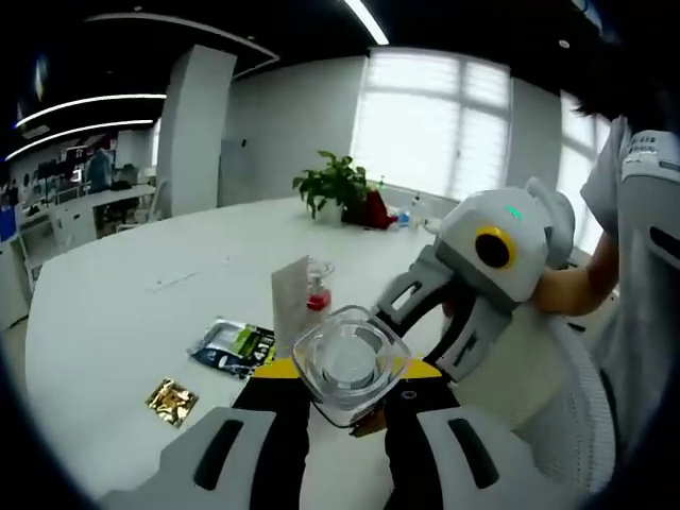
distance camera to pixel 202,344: 0.294 metres
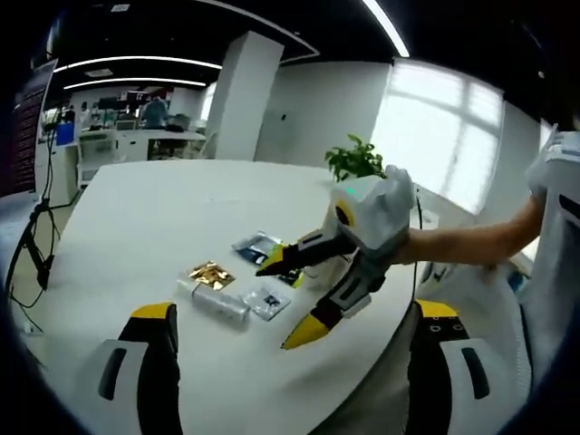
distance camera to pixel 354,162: 1.013 metres
